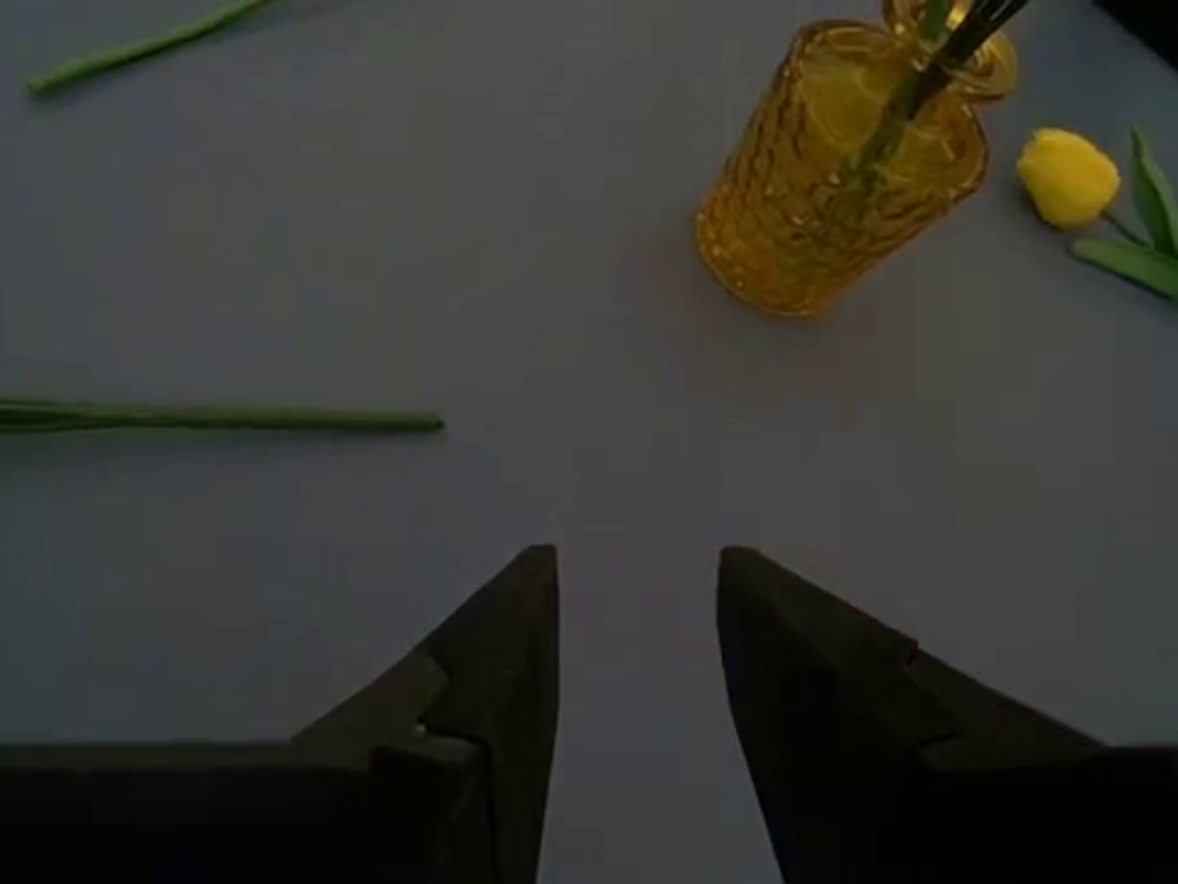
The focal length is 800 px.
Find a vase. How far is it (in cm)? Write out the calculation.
Location: (845, 173)
Edge pixels: (760, 105), (946, 209)
Apparent size = sqrt((946 - 760)**2 + (209 - 105)**2) = 213 px
Real size ~ 6.7 cm
Depth = focal length * real size / apparent size = 800 * 6.7 / 213 = 25.2 cm
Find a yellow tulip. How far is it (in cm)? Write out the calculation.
Location: (1068, 173)
Edge pixels: (1027, 146), (1101, 210)
Apparent size = sqrt((1101 - 1027)**2 + (210 - 146)**2) = 98 px
Real size ~ 4.9 cm
Depth = focal length * real size / apparent size = 800 * 4.9 / 98 = 40.0 cm
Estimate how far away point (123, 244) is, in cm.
22.4
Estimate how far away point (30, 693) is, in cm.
17.2
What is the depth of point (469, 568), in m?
0.219
